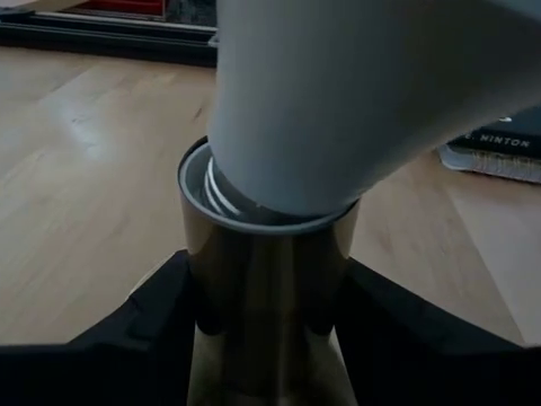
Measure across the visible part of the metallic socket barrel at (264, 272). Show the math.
Real span ≈ 3.5 cm
Endpoints: (192, 272), (343, 272)
Apparent span = 343 - 192 = 151 px
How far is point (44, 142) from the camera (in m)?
0.238
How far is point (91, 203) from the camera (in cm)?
19.0
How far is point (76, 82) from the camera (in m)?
0.326
